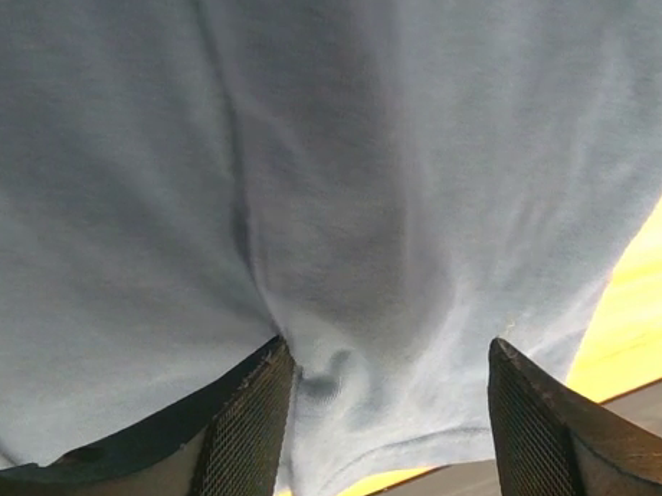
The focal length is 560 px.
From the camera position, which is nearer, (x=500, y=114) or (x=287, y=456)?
(x=500, y=114)

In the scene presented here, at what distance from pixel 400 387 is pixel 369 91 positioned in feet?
0.344

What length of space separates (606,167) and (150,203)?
0.352ft

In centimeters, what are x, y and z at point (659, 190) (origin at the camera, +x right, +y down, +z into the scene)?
(9.1, -1.6, 14.6)

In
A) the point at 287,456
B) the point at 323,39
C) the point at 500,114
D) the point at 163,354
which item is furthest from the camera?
the point at 287,456

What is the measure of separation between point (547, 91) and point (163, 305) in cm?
9.3

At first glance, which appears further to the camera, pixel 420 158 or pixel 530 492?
pixel 420 158

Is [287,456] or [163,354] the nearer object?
[163,354]

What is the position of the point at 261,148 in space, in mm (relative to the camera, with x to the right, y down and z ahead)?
(-12, -18, 103)

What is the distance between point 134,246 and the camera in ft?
0.358

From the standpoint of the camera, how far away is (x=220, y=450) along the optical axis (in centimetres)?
8.6

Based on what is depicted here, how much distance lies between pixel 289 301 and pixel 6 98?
0.071 meters

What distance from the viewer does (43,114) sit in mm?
86

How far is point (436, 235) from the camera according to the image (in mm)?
135

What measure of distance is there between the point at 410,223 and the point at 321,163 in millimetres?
29

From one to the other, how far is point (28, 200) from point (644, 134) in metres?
0.130

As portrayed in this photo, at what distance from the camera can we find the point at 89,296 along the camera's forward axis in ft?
0.377

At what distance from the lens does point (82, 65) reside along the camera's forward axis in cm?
8.3

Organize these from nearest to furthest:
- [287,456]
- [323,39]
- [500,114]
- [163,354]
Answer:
[323,39]
[500,114]
[163,354]
[287,456]

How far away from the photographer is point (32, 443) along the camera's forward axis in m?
0.145

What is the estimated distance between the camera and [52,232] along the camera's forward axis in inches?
3.97

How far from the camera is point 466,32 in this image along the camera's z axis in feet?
0.323

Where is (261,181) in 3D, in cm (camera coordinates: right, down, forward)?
(-1.3, -1.2, 10.8)
